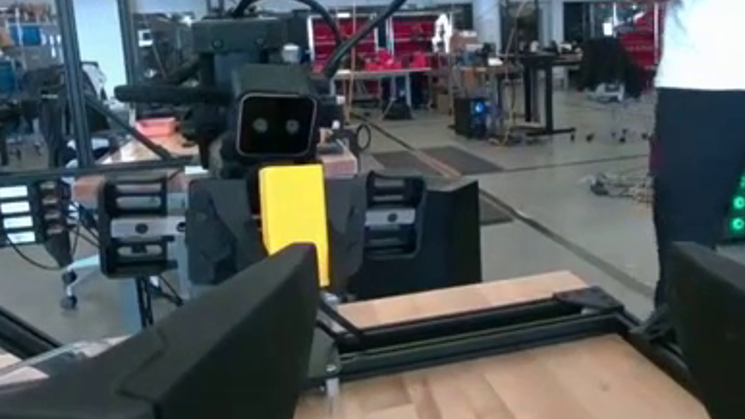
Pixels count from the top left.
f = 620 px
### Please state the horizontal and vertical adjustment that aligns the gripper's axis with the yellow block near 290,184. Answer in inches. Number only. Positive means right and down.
-3.4, 2.5

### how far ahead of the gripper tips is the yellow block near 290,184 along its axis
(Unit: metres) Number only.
0.182

